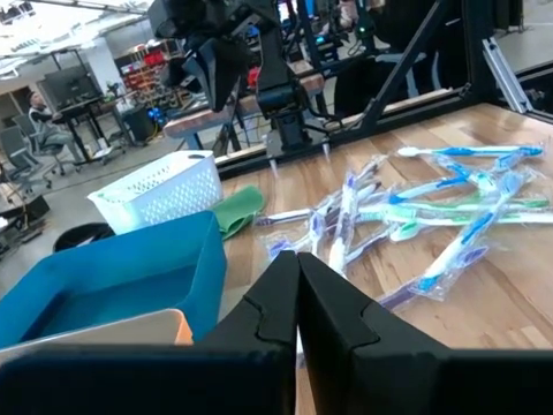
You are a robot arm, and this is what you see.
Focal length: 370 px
Q: Give me the depth of the point at (8, 232).
A: I'd estimate 4.0 m.
Q: Which is nearer to the camera, would you say: the point at (30, 83) or the point at (470, 20)?
A: The point at (470, 20) is nearer.
Q: 11 m — is the point at (73, 59) closer than that to the camera? Yes or no?
A: yes
